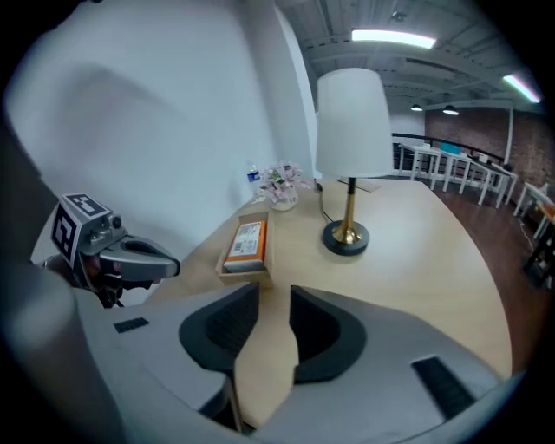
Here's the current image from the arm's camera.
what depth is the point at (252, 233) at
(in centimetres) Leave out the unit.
33.7

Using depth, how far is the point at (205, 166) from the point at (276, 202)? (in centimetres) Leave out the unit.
33.3

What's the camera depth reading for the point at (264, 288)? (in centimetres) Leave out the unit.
27.9

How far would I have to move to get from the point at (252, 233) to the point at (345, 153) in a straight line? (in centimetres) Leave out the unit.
27.1

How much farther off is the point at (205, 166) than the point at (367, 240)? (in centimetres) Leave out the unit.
18.4

